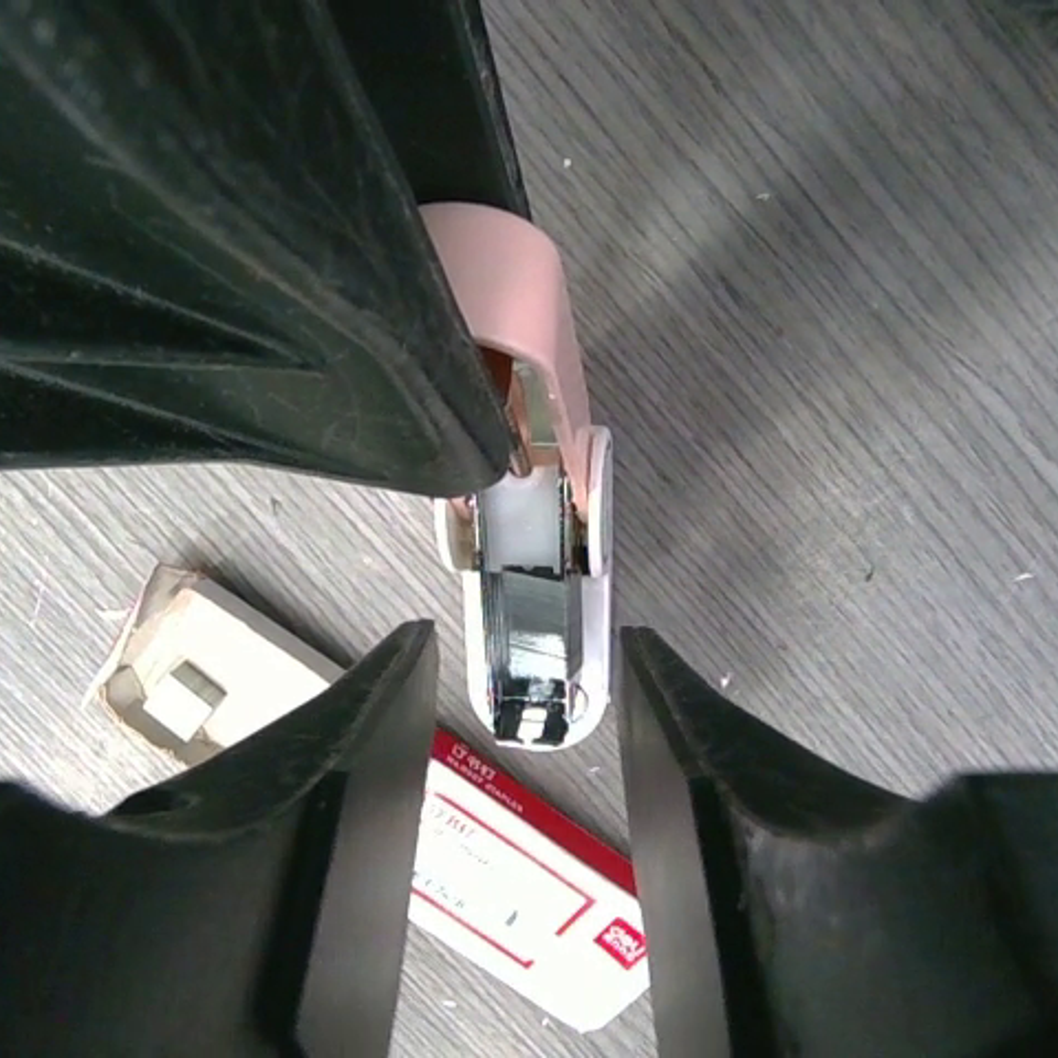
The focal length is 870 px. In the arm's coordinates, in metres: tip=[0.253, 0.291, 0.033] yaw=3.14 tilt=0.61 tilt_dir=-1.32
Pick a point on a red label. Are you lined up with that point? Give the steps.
Red label: pixel (620, 937)
Spot straight below the gripper: (526, 637)
Offset right in the image ≈ 0.018 m
Offset up in the image ≈ -0.071 m
Image right, in the arm's axes = (cos(yaw), sin(yaw)) = (cos(3.14), sin(3.14)) = (-1.000, 0.002)
Image up, in the arm's axes = (-sin(yaw), cos(yaw)) = (-0.002, -1.000)
Move = offset right × image right + offset up × image up = 0.018 × (-1.000, 0.002) + (-0.071) × (-0.002, -1.000) = (-0.018, 0.071) m
New position = tip + move = (0.253, 0.291) + (-0.018, 0.071) = (0.235, 0.362) m
Length of the move = √((-0.018)² + 0.071²) = 0.073 m
Lined up (within 0.02 m)? 0.073 ≥ 0.02, so no
